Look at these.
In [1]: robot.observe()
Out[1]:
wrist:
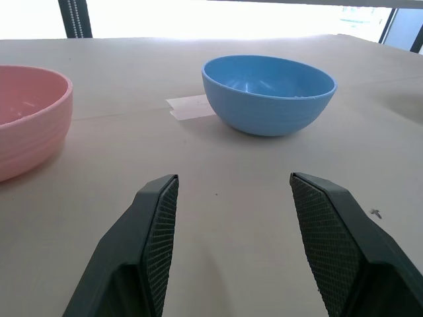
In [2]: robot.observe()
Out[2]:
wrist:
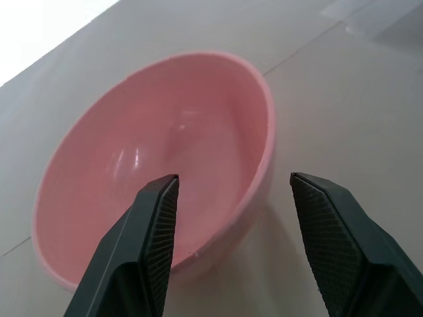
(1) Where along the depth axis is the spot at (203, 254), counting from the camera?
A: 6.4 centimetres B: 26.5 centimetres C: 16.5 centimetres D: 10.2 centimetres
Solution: D
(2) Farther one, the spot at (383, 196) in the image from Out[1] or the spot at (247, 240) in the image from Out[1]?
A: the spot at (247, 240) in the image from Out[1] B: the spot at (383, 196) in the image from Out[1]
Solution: B
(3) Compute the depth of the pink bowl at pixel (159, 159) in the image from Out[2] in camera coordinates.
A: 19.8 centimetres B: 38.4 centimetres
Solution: A
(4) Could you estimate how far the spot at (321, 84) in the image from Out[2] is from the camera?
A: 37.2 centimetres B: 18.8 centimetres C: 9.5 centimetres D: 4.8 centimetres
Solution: B
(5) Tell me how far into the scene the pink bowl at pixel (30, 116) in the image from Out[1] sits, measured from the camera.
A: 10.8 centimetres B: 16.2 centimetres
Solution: B
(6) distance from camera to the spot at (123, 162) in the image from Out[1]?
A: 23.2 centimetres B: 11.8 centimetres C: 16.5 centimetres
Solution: A
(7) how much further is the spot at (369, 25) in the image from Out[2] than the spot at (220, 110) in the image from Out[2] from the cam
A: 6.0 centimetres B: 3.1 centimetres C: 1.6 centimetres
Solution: B
